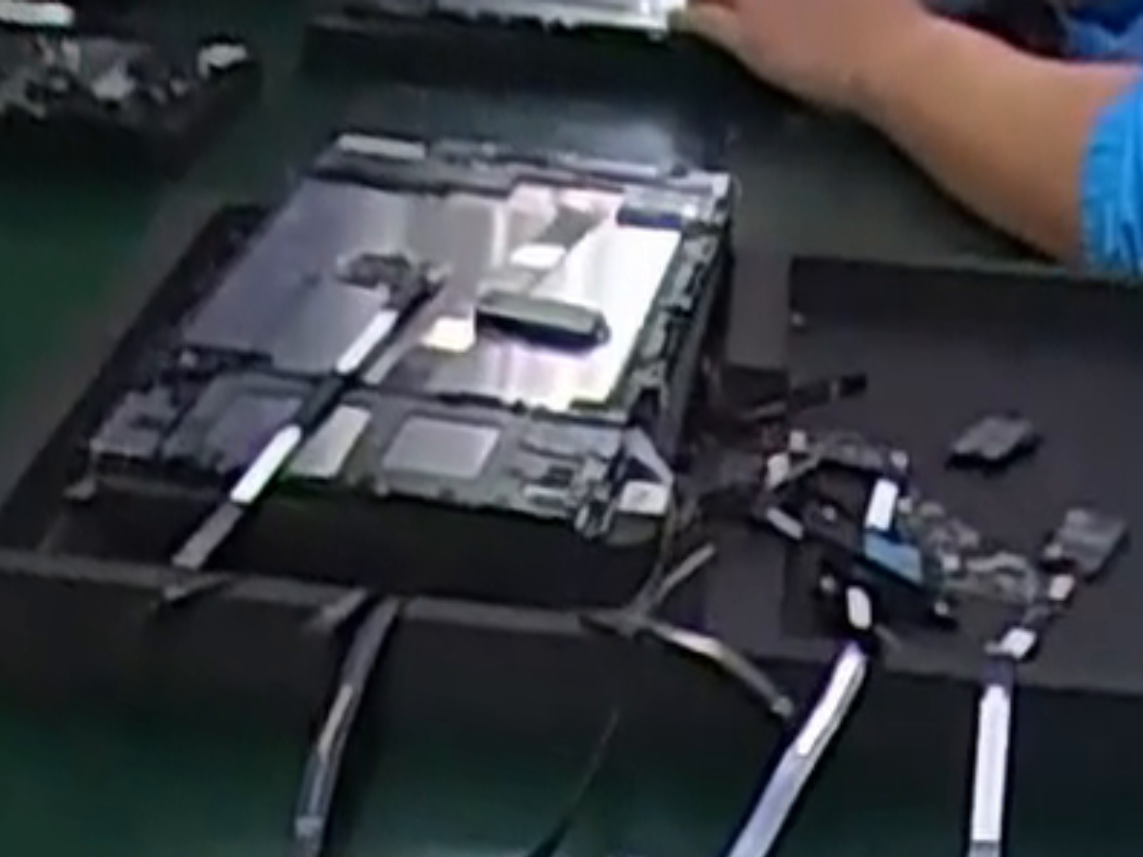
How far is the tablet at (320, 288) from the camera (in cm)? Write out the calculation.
Endpoints: (98, 429), (667, 504)
Physical span ≈ 18.7 cm
Apparent span = √((667 − 98)² + (504 − 429)²) = 574 px
Focal length ≈ 2140 px
Distance = focal length × physical span ÷ apparent span = 2140 × 18.7 ÷ 574 = 69.7 cm
